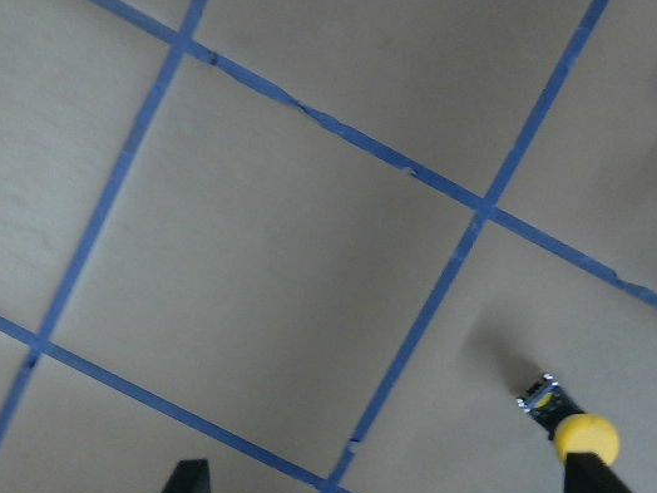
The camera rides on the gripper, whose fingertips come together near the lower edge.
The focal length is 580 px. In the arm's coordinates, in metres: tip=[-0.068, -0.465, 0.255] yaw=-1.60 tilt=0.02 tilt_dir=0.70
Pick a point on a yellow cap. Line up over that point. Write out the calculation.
Yellow cap: pixel (583, 433)
Spot straight below the gripper: (362, 311)
Gap right in the image ≈ 0.133 m
Gap up in the image ≈ -0.066 m
Image right, in the arm's axes = (cos(yaw), sin(yaw)) = (cos(-1.60), sin(-1.60)) = (-0.029, -1.000)
Image up, in the arm's axes = (-sin(yaw), cos(yaw)) = (1.000, -0.029)
Move = gap right × image right + gap up × image up = 0.133 × (-0.029, -1.000) + (-0.066) × (1.000, -0.029) = (-0.070, -0.131) m
Goal = tip + move = (-0.068, -0.465) + (-0.070, -0.131) = (-0.138, -0.596) m
Length of the move = √((-0.070)² + (-0.131)²) = 0.149 m
Lined up to begin with (within 0.02 m)? 0.149 ≥ 0.02, so no
